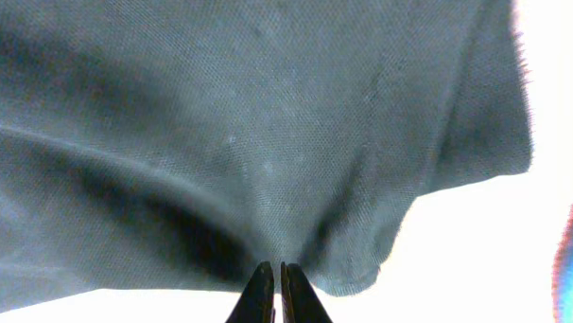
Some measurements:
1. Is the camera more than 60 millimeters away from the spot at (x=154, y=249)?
Yes.
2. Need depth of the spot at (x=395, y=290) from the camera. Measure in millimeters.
I'd say 138 millimeters.
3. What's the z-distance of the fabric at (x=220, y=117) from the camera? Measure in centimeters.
Roughly 9.4 centimeters.
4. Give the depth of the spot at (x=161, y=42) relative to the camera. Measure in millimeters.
I'd estimate 83 millimeters.
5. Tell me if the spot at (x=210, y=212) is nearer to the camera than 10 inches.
Yes.
